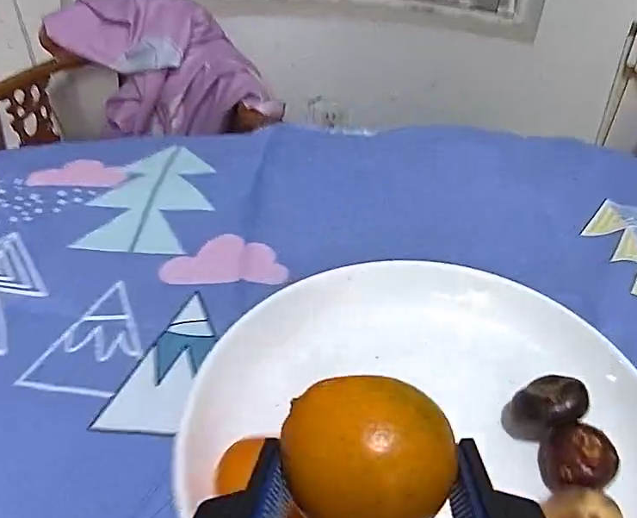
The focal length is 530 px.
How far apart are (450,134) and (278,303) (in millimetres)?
333

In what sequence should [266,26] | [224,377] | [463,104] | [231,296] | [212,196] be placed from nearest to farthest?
[224,377] → [231,296] → [212,196] → [266,26] → [463,104]

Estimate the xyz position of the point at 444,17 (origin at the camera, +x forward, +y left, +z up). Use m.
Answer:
(1.202, -0.298, 0.609)

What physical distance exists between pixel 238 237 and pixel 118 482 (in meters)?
0.195

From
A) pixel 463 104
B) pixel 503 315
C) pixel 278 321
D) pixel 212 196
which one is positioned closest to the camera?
pixel 278 321

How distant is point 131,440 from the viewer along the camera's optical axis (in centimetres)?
25.4

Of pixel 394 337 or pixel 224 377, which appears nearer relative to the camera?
pixel 224 377

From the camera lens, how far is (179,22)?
2.919ft

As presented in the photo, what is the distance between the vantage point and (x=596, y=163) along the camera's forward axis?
0.523m

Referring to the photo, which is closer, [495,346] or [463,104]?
[495,346]

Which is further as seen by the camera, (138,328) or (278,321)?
(138,328)

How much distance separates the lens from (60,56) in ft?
3.008

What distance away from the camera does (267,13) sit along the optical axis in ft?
3.861

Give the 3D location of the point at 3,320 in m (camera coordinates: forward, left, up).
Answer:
(0.311, 0.213, -0.034)

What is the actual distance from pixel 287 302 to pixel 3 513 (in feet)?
0.635

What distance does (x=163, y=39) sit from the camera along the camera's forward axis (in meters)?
0.890

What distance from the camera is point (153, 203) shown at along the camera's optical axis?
40.7 centimetres

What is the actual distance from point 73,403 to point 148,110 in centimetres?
79.1

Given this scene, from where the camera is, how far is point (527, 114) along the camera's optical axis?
4.422 ft

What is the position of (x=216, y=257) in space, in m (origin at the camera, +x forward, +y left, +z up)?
(0.364, 0.071, 0.002)

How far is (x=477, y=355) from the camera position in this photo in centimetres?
30.3

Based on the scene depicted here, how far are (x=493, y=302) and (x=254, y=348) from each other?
14.9cm

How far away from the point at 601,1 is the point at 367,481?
4.789 ft
